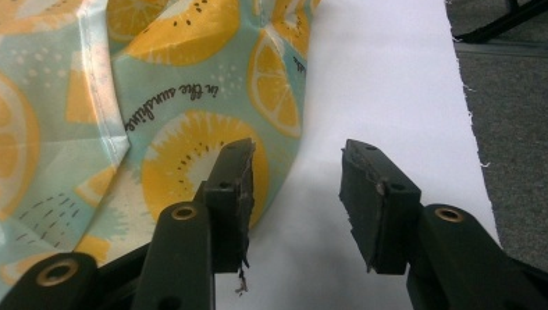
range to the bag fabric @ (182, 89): 103 mm
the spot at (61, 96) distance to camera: 86 mm
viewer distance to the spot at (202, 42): 101 mm
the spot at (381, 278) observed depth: 106 mm
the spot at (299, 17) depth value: 157 mm
